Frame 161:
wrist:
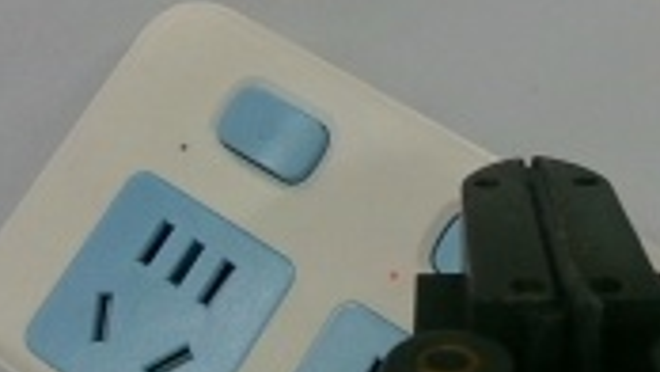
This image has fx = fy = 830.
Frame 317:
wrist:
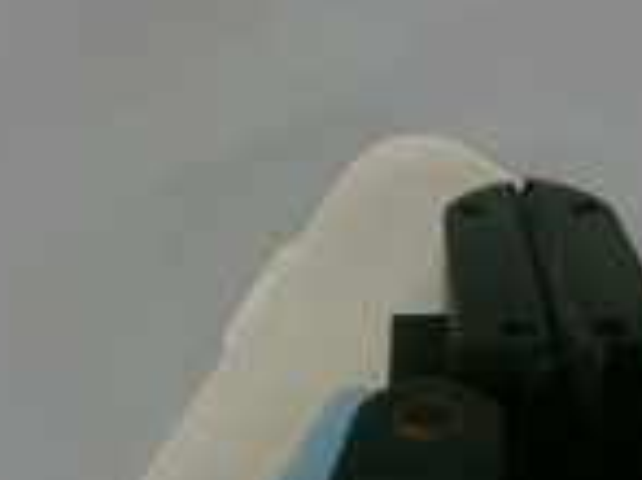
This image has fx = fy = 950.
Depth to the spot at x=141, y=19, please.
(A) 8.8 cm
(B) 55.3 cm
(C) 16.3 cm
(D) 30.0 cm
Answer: (C)
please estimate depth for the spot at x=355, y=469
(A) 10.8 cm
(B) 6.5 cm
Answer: (B)
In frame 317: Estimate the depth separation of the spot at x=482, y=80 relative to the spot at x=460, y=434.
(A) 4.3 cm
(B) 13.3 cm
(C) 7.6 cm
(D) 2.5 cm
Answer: (C)
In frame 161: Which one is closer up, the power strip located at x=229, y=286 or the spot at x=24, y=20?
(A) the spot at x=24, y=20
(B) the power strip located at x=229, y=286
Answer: (B)
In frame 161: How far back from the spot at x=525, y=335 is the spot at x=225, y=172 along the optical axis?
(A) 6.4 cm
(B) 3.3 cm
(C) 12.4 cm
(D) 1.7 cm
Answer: (A)
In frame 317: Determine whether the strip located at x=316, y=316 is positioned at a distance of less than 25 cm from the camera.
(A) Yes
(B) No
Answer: (A)
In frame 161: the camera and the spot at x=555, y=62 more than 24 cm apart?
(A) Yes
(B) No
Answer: (B)
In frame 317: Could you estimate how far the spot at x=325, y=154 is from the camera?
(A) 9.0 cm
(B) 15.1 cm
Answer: (B)
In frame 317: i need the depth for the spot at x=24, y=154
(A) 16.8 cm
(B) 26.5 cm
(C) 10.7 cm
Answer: (A)
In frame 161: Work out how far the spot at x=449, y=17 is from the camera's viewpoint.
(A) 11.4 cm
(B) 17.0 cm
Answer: (B)
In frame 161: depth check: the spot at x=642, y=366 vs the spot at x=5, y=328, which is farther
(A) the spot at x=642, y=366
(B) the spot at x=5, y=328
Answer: (B)
